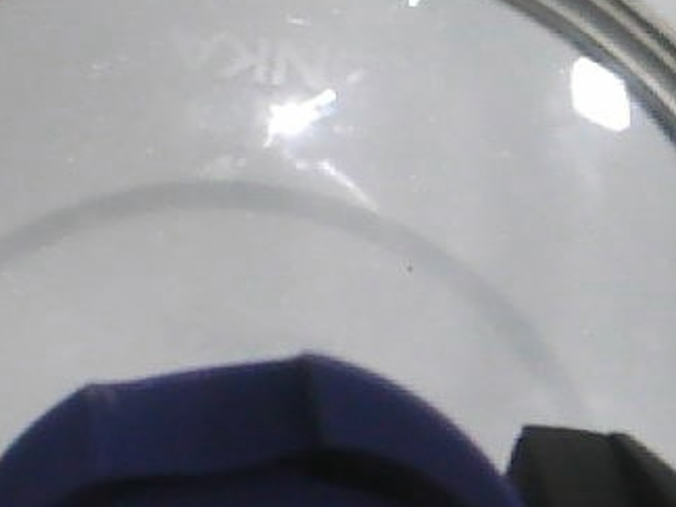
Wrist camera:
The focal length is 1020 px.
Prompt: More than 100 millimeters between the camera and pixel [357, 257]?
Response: yes

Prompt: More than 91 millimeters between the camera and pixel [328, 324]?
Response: yes

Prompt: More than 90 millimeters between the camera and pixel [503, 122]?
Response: yes

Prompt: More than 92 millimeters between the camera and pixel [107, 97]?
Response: yes

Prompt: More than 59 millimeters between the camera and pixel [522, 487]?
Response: yes

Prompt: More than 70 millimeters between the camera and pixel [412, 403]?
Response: yes

